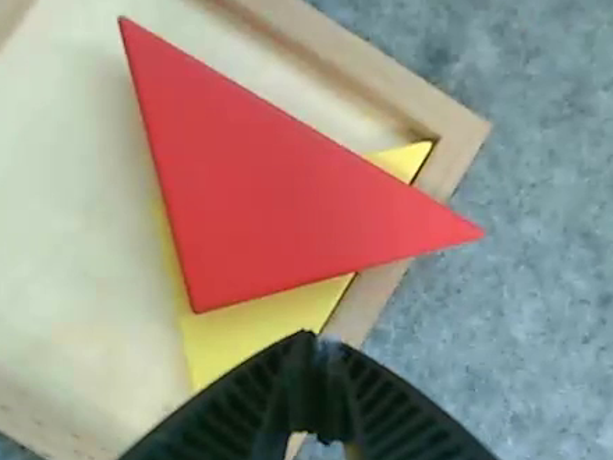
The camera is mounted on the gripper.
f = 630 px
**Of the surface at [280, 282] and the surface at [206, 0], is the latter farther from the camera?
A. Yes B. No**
A.

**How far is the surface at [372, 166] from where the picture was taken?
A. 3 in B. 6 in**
B.

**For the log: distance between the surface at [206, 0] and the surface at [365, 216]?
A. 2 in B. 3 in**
B.

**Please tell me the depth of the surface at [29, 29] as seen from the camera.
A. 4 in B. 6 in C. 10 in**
B.

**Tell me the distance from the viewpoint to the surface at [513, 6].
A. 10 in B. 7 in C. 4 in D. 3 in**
B.

